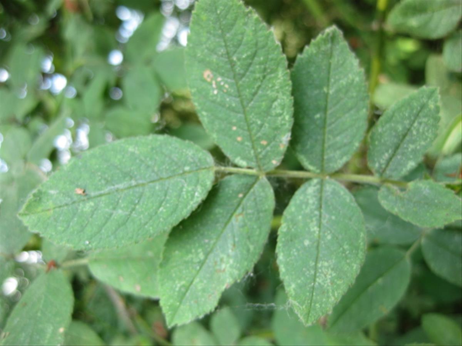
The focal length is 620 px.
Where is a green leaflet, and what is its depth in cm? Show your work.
Pixel: (121, 193)
Opposite edges: (24, 222), (212, 164)
Size in the image = √((212 − 24)² + (222 − 164)²) = 197 px
True size ≈ 3.4 cm
Depth = focal length × true size / size in the image = 620 × 3.4 / 197 = 10.7 cm
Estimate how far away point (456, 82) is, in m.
0.144
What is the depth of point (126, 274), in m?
0.127
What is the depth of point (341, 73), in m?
0.109
